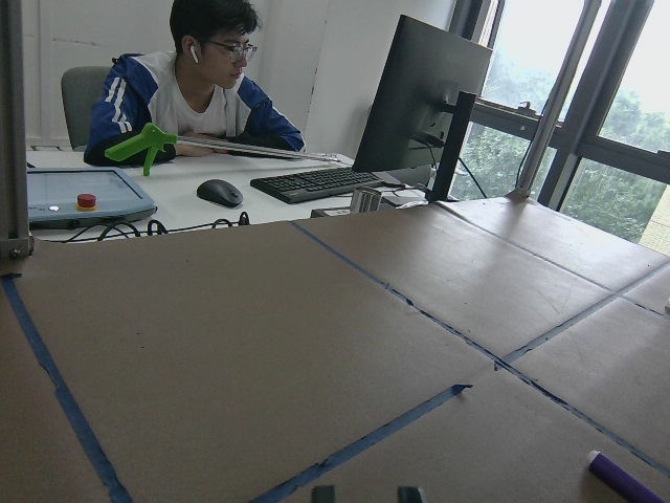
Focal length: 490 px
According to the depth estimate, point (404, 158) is 1.169 m from the camera.
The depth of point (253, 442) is 0.367 m.
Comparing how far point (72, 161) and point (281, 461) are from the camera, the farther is point (72, 161).
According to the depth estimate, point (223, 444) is 0.358 m from the camera.
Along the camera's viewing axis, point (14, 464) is 0.307 m out.
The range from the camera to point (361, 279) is 0.659 m.
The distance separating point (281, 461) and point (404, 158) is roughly 0.921 m.
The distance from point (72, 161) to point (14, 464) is 0.970 m.
